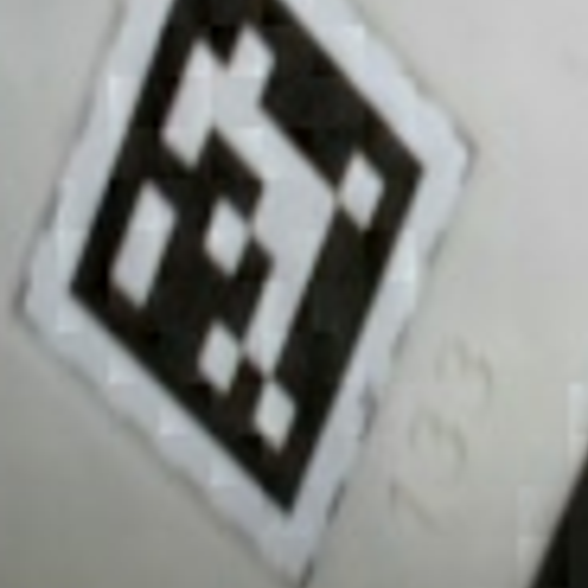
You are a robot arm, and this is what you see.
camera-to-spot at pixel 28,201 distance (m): 0.079
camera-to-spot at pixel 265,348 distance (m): 0.081
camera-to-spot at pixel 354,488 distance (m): 0.082
